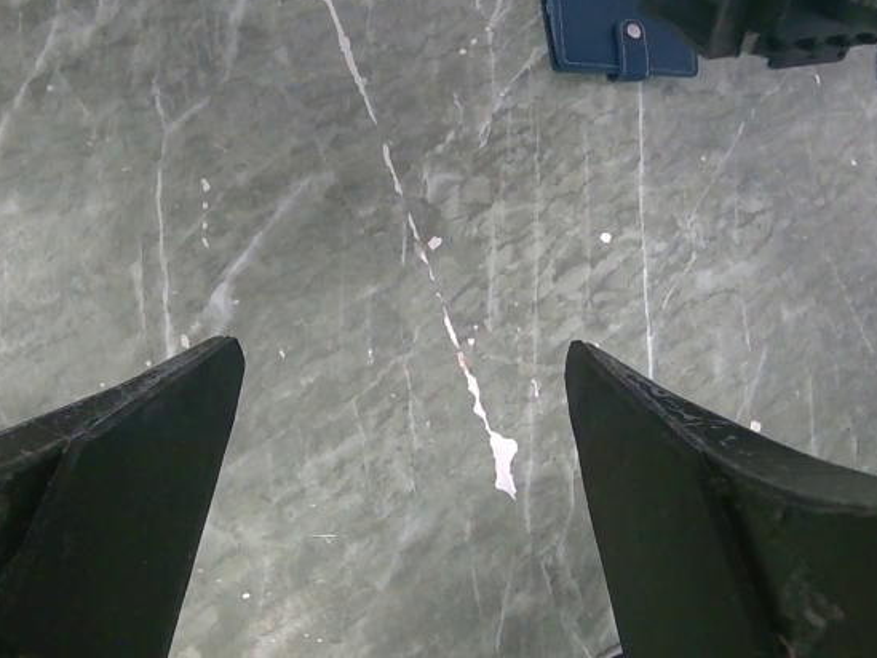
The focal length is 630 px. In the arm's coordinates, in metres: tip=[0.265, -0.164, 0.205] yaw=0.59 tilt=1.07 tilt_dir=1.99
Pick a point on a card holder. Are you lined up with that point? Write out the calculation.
Card holder: pixel (599, 31)
Where the gripper would land if lowered straight down: (328, 373)
Gap right in the picture ≈ 0.160 m
Gap up in the picture ≈ 0.215 m
Picture right, in the arm's axes = (cos(yaw), sin(yaw)) = (cos(0.59), sin(0.59)) = (0.831, 0.556)
Picture up, in the arm's axes = (-sin(yaw), cos(yaw)) = (-0.556, 0.831)
Move = gap right × picture right + gap up × picture up = 0.160 × (0.831, 0.556) + 0.215 × (-0.556, 0.831) = (0.013, 0.268) m
Goal = tip + move = (0.265, -0.164) + (0.013, 0.268) = (0.278, 0.104) m
Distance to move = √(0.013² + 0.268²) = 0.268 m
Lined up (within 0.02 m)? 0.268 ≥ 0.02, so no
